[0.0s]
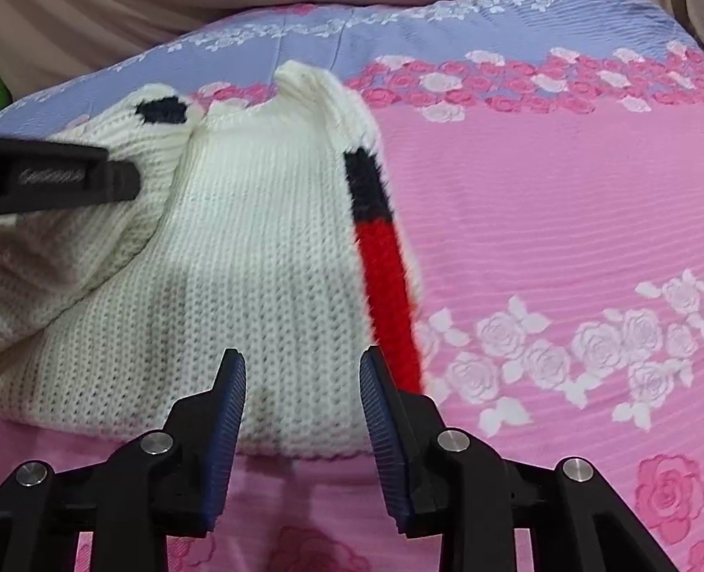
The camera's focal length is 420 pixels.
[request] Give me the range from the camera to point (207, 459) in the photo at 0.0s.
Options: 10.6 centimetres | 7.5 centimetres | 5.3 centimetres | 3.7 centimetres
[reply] 7.5 centimetres
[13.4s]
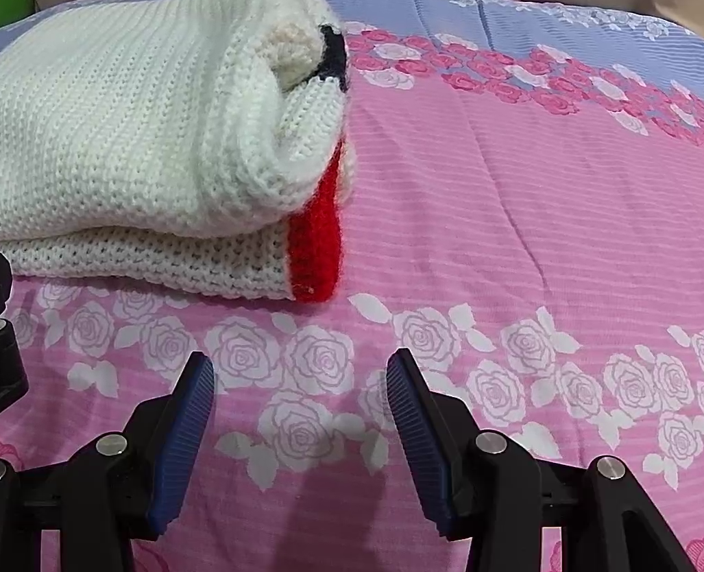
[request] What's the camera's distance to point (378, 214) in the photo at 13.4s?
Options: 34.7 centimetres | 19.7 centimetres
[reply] 19.7 centimetres
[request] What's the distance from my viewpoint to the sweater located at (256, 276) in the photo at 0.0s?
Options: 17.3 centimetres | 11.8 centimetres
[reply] 17.3 centimetres
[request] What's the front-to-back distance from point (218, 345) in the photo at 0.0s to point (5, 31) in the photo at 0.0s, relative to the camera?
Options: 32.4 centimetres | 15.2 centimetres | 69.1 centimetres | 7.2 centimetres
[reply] 32.4 centimetres
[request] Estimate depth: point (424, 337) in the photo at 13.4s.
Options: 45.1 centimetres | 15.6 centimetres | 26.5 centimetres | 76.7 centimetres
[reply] 15.6 centimetres
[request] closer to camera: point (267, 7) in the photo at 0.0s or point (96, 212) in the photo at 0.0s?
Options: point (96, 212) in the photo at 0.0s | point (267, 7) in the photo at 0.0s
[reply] point (96, 212) in the photo at 0.0s
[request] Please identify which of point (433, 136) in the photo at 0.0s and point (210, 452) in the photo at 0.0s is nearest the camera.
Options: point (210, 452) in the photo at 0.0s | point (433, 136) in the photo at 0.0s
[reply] point (210, 452) in the photo at 0.0s
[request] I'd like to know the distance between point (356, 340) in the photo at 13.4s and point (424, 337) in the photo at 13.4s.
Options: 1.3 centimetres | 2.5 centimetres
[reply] 2.5 centimetres
